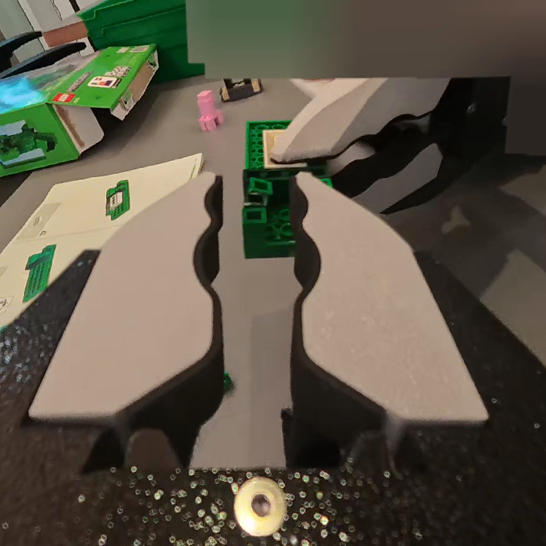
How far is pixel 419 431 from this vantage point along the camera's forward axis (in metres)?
0.067

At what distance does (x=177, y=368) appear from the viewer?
0.072 meters

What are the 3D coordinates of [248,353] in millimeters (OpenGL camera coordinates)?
(-14, -42, -246)

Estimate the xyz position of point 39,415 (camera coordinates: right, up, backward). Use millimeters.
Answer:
(-34, -20, -65)

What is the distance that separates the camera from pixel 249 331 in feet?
0.840

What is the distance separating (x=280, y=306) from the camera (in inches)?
10.34

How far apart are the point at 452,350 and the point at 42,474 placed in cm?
6.4

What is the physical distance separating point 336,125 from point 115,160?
386mm

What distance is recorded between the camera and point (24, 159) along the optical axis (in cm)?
50.1

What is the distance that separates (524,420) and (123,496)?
56mm

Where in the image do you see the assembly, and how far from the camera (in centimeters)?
[267,217], 15.0 centimeters

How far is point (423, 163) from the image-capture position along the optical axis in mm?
200

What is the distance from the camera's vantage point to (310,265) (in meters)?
0.099

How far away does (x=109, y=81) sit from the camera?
0.492m
